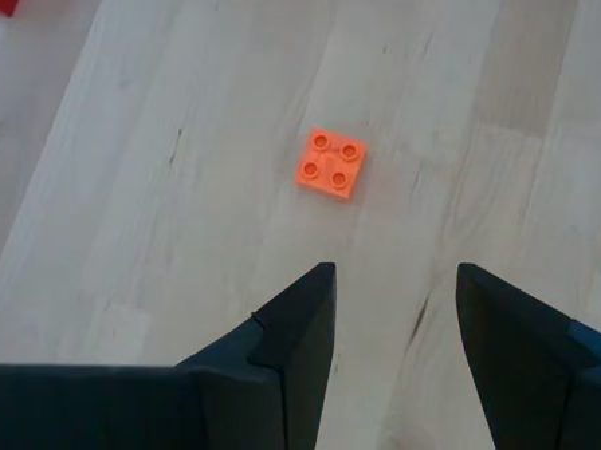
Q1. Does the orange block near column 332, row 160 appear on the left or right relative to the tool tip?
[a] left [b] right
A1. a

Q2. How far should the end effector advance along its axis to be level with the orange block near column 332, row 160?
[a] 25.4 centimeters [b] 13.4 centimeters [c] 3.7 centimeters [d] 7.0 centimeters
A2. b

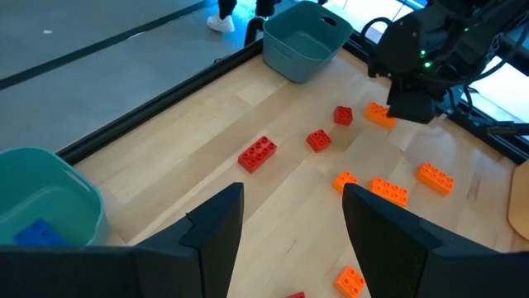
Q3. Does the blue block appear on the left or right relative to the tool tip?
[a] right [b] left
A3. b

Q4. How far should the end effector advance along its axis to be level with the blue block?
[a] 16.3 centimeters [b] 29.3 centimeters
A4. a

